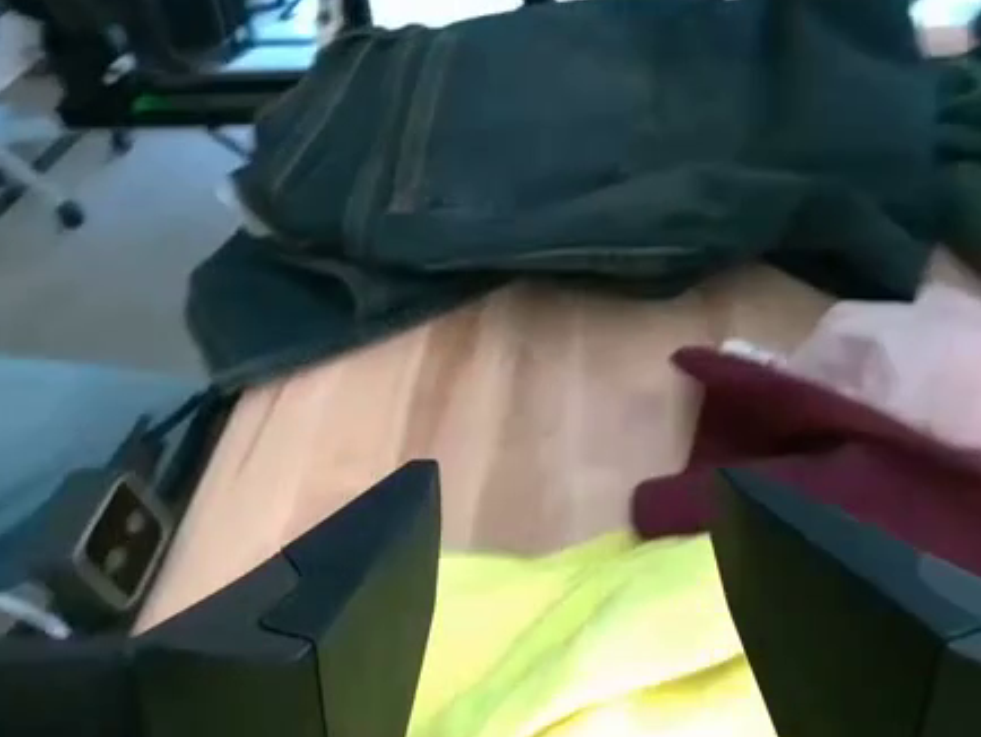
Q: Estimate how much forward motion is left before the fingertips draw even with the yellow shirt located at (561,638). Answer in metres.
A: 0.102
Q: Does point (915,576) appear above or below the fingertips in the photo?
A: below
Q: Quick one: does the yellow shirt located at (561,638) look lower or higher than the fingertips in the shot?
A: lower
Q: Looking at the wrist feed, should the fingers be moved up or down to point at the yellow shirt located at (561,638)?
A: down
